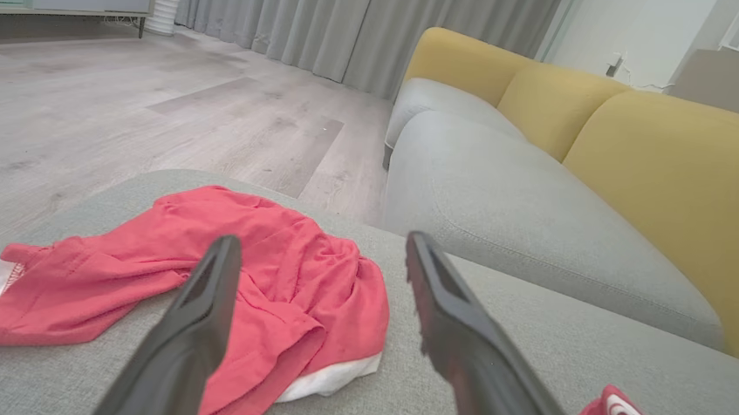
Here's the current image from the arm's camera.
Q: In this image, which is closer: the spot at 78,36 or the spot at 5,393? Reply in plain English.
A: From the camera's viewpoint, the closer of the spot at 78,36 and the spot at 5,393 is the spot at 5,393.
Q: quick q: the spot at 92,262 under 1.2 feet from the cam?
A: Yes
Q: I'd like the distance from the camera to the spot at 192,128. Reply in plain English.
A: The distance from the camera to the spot at 192,128 is 5.3 feet.
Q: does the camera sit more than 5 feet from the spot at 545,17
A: Yes
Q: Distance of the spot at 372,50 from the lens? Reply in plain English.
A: The spot at 372,50 is at a depth of 12.4 feet.
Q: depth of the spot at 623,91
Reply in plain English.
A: The spot at 623,91 is at a depth of 5.4 feet.
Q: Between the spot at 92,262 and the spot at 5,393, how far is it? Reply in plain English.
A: A straight line from the spot at 5,393 to the spot at 92,262 would be 0.3 feet long.
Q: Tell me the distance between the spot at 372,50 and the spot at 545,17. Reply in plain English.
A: The spot at 372,50 and the spot at 545,17 sit about 4.7 feet from each other.
